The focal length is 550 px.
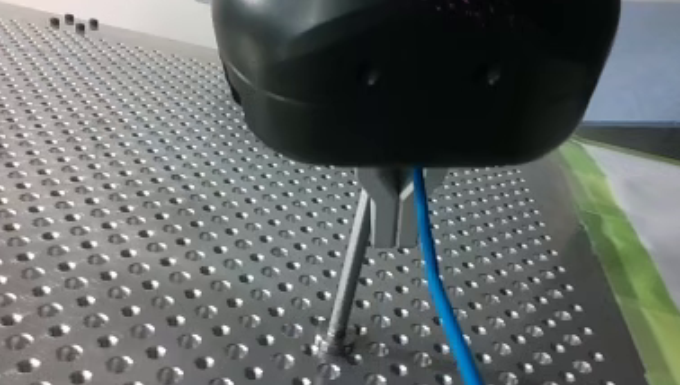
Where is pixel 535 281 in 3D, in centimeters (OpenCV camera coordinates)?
(11.8, 5.4, 32.5)

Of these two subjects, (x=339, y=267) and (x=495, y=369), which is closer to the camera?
(x=495, y=369)

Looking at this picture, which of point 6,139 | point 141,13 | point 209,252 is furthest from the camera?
point 141,13

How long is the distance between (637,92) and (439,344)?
575 mm

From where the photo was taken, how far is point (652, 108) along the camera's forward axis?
65.3 centimetres

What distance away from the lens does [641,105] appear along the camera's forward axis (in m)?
0.66

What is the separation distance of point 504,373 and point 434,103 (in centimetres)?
20.2

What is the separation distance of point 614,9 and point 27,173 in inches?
13.16

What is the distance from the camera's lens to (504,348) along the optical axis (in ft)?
0.87

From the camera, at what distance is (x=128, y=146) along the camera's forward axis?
0.39 meters

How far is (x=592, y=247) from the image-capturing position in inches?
14.87

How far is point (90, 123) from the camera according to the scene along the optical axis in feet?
1.34

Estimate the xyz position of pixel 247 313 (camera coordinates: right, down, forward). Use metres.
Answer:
(-0.043, 0.056, 0.252)

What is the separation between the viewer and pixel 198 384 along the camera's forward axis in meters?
0.21

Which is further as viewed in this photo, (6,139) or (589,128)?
(589,128)

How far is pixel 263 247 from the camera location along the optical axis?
11.94 inches

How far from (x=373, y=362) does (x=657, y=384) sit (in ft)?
0.47

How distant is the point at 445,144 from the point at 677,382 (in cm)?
25.1

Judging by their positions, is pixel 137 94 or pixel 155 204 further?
pixel 137 94

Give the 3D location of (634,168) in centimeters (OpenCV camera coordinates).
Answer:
(30.6, -2.5, 56.4)

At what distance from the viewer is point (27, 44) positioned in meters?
0.55

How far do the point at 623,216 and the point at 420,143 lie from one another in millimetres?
413

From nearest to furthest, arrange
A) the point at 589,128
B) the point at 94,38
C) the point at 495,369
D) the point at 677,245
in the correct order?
the point at 495,369 → the point at 677,245 → the point at 94,38 → the point at 589,128
